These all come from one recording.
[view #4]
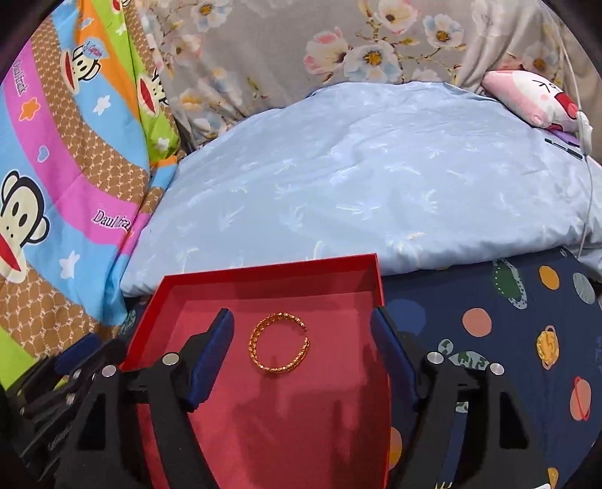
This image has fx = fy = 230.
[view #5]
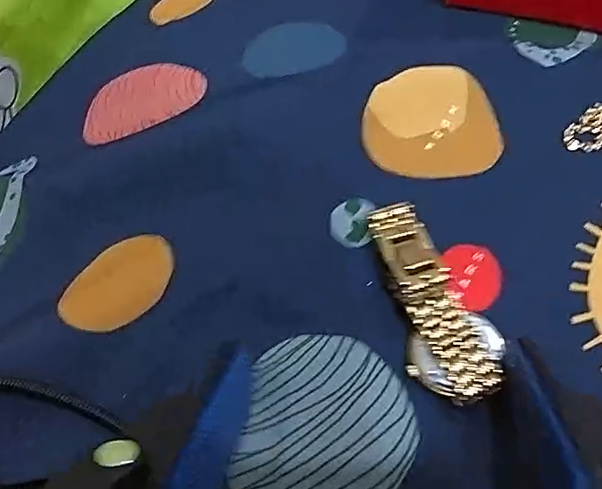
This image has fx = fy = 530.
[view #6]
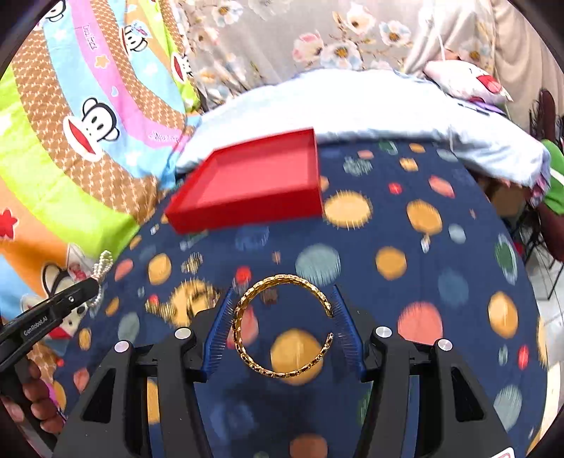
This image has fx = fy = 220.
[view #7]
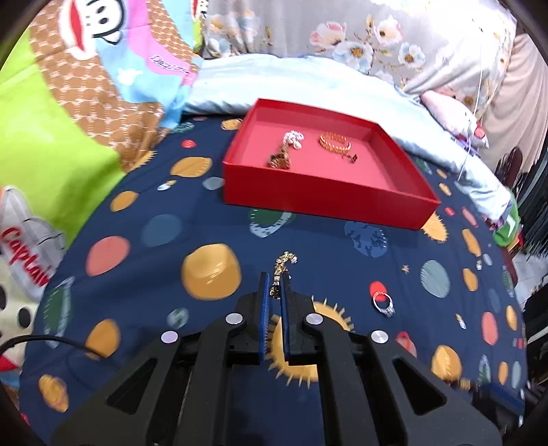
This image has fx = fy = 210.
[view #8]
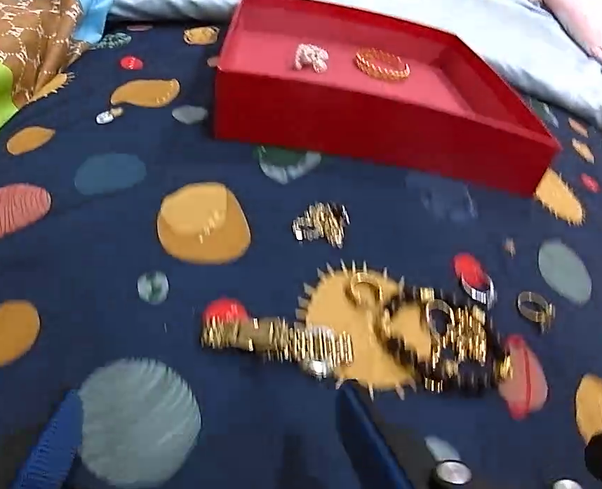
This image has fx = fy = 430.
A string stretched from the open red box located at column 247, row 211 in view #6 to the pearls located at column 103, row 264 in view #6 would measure 12.9 in.
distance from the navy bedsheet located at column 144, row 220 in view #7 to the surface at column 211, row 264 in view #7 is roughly 3.5 in
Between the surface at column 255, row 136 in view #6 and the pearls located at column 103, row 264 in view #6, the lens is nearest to the pearls located at column 103, row 264 in view #6.
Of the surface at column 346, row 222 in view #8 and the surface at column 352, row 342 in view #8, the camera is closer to the surface at column 352, row 342 in view #8.
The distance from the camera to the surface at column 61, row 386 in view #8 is 5.3 in.
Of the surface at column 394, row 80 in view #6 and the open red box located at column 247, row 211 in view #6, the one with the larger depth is the surface at column 394, row 80 in view #6.
